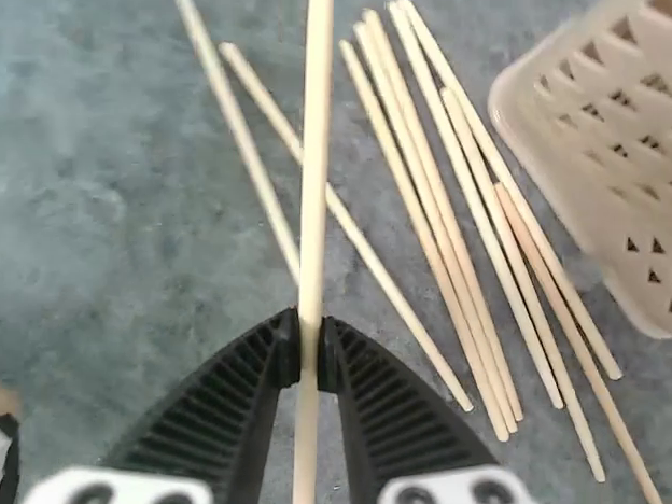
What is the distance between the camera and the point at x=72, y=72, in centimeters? 22.5 centimetres or so.
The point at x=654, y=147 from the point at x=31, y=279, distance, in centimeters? I'd say 24.9 centimetres.
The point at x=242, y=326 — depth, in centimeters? About 22.8 centimetres from the camera.
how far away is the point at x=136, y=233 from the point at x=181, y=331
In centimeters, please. Roughly 5.0 centimetres.
